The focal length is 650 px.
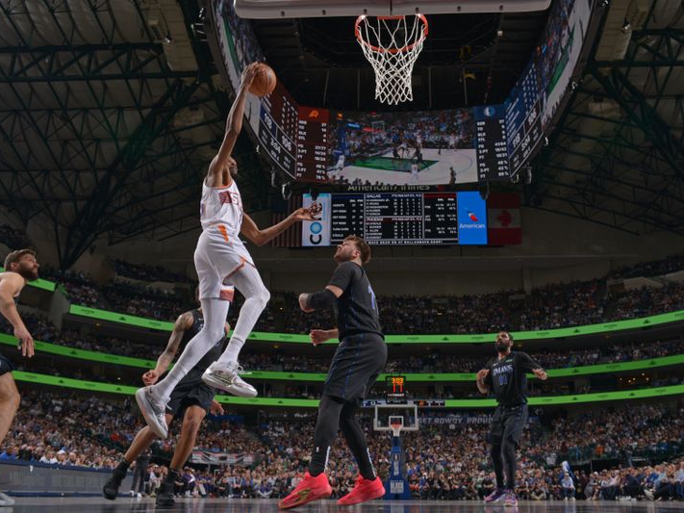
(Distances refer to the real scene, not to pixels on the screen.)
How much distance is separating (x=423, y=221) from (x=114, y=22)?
1403 cm

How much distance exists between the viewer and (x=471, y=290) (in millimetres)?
42448

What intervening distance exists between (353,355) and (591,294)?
36.8 metres

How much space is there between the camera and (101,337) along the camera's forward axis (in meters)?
38.2

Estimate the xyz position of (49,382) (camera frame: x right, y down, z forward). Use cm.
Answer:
(-1399, 603, 3062)

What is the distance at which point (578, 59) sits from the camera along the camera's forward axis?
54.9ft

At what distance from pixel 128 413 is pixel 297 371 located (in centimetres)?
944

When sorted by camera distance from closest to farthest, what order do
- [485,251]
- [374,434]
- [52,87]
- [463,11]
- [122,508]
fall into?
[122,508] → [463,11] → [52,87] → [374,434] → [485,251]

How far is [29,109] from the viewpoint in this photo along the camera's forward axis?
26667 mm

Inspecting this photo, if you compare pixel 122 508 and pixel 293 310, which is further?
pixel 293 310

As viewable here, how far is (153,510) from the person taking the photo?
472 centimetres

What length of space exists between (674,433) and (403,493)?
1384 centimetres

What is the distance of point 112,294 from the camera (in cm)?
3741

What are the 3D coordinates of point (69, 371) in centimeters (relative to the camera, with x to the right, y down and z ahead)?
(-1522, 640, 3581)

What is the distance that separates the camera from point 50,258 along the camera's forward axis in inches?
1452

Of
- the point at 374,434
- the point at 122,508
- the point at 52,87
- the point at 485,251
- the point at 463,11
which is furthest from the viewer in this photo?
the point at 485,251

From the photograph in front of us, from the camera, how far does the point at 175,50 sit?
2121 cm

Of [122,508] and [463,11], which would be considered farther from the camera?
[463,11]

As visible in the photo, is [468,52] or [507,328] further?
[507,328]

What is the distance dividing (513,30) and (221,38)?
1239cm

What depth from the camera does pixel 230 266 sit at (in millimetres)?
5370

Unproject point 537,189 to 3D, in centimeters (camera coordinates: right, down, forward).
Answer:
(1049, -362, 3489)

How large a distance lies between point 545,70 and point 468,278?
75.9 feet
